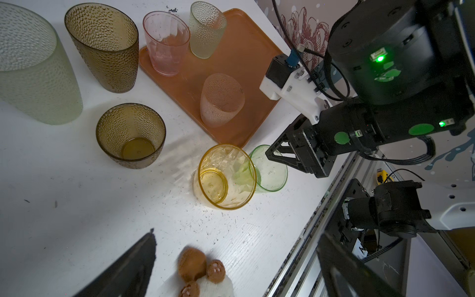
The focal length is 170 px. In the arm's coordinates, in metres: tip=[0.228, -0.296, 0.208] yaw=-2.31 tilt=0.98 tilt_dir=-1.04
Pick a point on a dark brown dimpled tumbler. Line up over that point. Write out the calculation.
Dark brown dimpled tumbler: pixel (103, 31)
Where the gripper would land: (182, 235)
Error right in the image ≈ -0.159 m
Error up in the image ≈ 0.258 m
Image right, in the arm's axes = (cos(yaw), sin(yaw)) = (cos(-2.31), sin(-2.31)) = (-0.674, -0.739)
Image up, in the arm's axes = (-sin(yaw), cos(yaw)) = (0.739, -0.674)
Move = error right × image right + error up × image up = -0.159 × (-0.674, -0.739) + 0.258 × (0.739, -0.674) = (0.298, -0.056) m
Target = tip + move = (0.228, -0.296) + (0.298, -0.056) = (0.526, -0.352) m
Length of the move = √(0.298² + (-0.056)²) = 0.303 m
Already lined up (within 0.02 m)? 0.303 ≥ 0.02, so no
